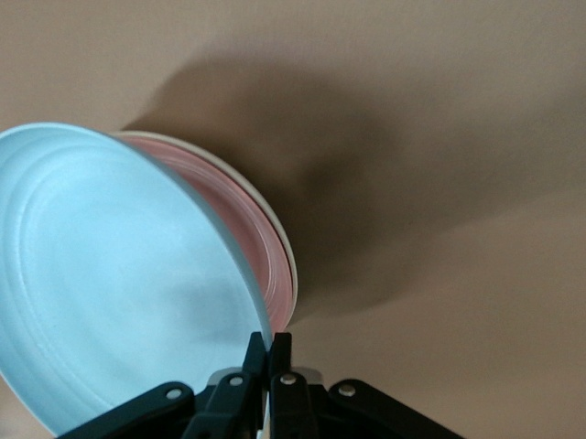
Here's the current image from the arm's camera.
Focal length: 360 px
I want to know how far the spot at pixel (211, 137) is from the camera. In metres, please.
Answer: about 0.232 m
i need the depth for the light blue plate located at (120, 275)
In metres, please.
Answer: about 0.196 m
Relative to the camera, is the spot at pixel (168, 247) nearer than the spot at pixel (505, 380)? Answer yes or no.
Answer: yes
